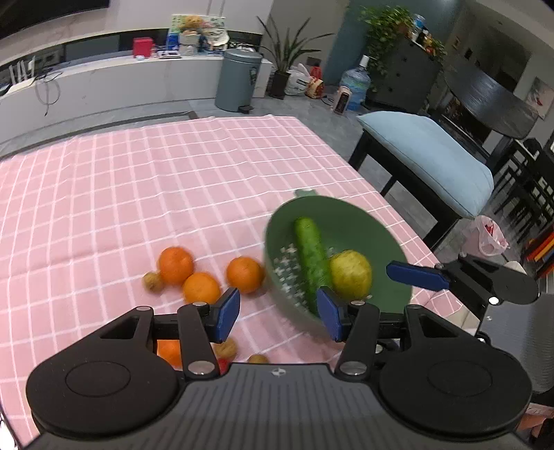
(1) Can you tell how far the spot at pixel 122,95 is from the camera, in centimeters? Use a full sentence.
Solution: In camera coordinates, the spot at pixel 122,95 has a depth of 122.3 cm.
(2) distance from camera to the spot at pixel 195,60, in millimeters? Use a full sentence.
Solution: Relative to the camera, the spot at pixel 195,60 sits at a depth of 1323 mm.
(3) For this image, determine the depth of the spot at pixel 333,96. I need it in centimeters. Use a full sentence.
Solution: The camera is separated from the spot at pixel 333,96 by 222.2 cm.
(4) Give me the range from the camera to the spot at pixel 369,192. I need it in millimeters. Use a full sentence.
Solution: Seen from the camera, the spot at pixel 369,192 lies at a depth of 547 mm.
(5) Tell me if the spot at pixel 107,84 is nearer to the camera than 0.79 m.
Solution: no
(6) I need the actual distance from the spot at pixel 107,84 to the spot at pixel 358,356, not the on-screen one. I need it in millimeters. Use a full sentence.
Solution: Between the spot at pixel 107,84 and the spot at pixel 358,356, the distance is 1739 mm.
